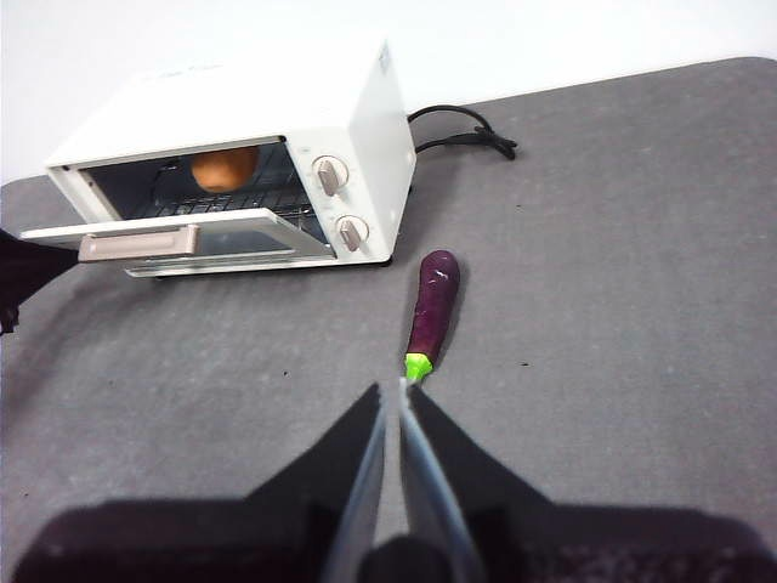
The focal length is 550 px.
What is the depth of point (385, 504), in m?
0.452
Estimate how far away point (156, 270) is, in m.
0.701
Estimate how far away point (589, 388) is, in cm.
48.2
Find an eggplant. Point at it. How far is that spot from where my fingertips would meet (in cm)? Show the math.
Where the fingertips would meet: pixel (397, 395), depth ≈ 13.4 cm
Eggplant: pixel (441, 276), depth ≈ 56.8 cm
Forward = object depth - fingertip depth = 56.8 - 13.4 = 43.4 cm
Right of the fingertips ≈ 4.5 cm
Down from the fingertips ≈ -4.0 cm
Total distance = √(forward² + right² + down²) = √(43.4² + 4.5² + (-4.0)²) = 43.8 cm
